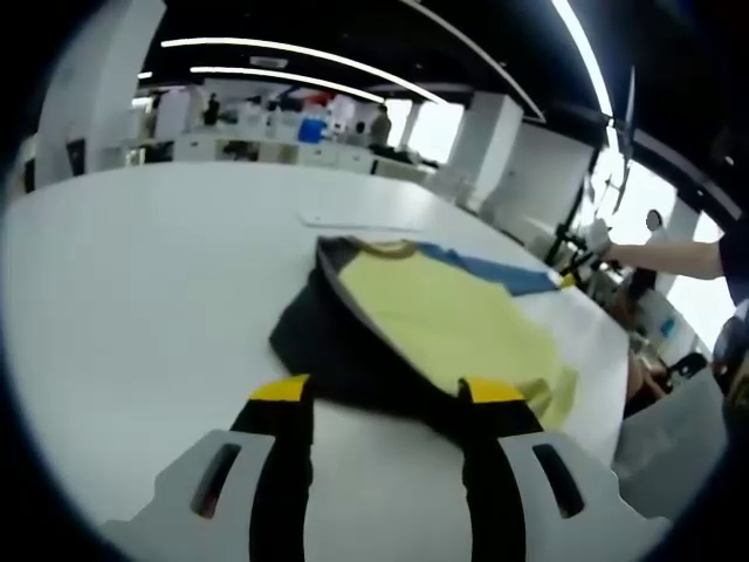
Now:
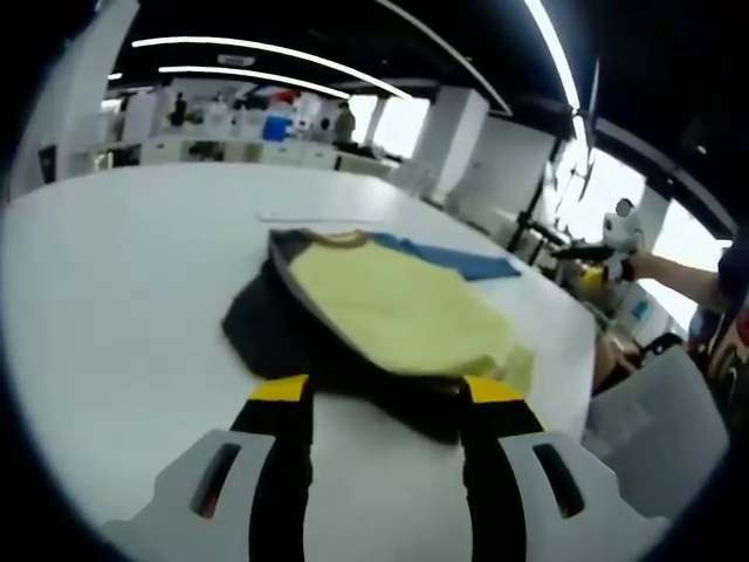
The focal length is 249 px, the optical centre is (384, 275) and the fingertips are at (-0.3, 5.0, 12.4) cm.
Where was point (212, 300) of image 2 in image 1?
[260, 307]
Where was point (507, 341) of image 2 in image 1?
[555, 362]
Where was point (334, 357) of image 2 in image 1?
[385, 372]
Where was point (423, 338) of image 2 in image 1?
[474, 357]
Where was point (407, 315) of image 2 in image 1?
[458, 331]
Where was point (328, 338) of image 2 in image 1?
[381, 352]
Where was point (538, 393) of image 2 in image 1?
[577, 415]
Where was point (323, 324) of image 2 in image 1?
[377, 337]
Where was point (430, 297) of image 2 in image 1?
[478, 313]
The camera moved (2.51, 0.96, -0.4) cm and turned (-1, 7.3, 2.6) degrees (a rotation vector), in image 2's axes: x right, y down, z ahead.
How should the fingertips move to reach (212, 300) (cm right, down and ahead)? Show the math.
Match in image 1: (260, 307)
Lens distortion: large, but it mostly cancels out here
Corrected for the turn = (260, 307) rotated by (1, -7.3, -2.6) degrees = (220, 312)
Parallax in y = 312 - 300 = 12 px
Pixels from centre = 312 - 275 = 37 px
Depth = (focal length · move down - pixels from centre · move ahead) / parallax = (249 · 0.96 - 37 · (-0.4)) / 12 = (239.04 - (-14.8)) / 12 = 253.84 / 12 = 21.2 cm
Right of the camera ≈ -17.8 cm
Down from the camera ≈ 2.6 cm
From the fingertips = (right, down, depth) - fingertips = (-17.8, 2.6, 21.2) - (-0.3, 5.0, 12.4) = (-17.5, -2.4, 8.8) cm
Is that point where the fingertips would close? no
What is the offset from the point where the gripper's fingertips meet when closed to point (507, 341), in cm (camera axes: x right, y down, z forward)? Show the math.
Match in image 1: (555, 362)
Lens distortion: too large to triangulate
Depth by eye ≈ 25.1 cm
Right of the camera ≈ 14.0 cm
Down from the camera ≈ 7.5 cm
From the fingertips = (right, down, depth) - fingertips = (14.0, 7.5, 25.1) - (-0.3, 5.0, 12.4) = (14.3, 2.5, 12.7) cm
Is that point where the fingertips would close? no
